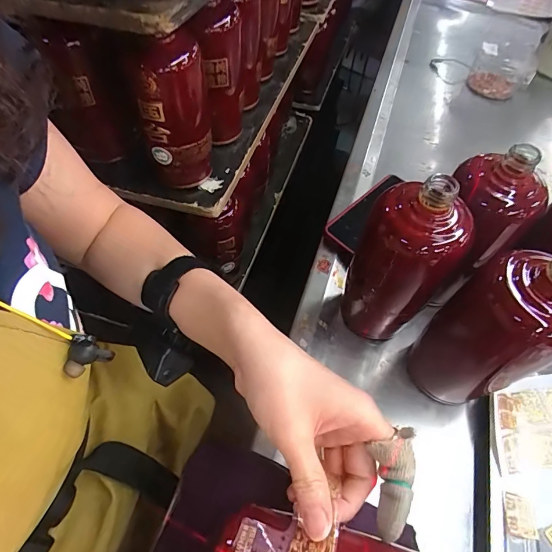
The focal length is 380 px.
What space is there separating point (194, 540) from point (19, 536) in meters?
0.121

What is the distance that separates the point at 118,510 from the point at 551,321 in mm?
370

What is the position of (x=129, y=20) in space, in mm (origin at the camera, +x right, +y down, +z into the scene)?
(-117, -204, 301)

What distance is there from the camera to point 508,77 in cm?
74.8

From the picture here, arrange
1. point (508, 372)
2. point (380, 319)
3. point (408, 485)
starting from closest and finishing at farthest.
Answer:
point (408, 485), point (508, 372), point (380, 319)

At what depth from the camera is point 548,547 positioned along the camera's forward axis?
31.7 cm

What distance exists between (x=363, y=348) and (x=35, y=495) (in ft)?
1.017

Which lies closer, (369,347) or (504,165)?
(504,165)

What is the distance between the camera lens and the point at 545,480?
34.4 cm

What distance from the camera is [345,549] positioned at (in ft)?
0.734

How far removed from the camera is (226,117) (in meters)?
0.543

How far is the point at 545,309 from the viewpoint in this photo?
0.257 metres

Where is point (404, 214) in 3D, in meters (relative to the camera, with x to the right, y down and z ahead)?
(0.102, -0.049, 0.301)

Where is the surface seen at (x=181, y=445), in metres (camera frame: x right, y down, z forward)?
(-0.105, 0.188, 0.418)

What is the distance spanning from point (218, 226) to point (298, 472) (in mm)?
363

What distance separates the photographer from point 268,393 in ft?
0.776

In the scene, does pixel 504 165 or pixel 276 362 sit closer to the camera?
pixel 276 362

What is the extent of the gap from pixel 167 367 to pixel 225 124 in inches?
15.20

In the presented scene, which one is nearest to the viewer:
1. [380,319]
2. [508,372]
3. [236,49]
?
[508,372]

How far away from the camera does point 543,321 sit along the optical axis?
254 millimetres

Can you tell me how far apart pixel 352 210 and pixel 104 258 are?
30.5 cm

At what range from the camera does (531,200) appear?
31.8cm

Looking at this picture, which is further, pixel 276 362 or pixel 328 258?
pixel 328 258
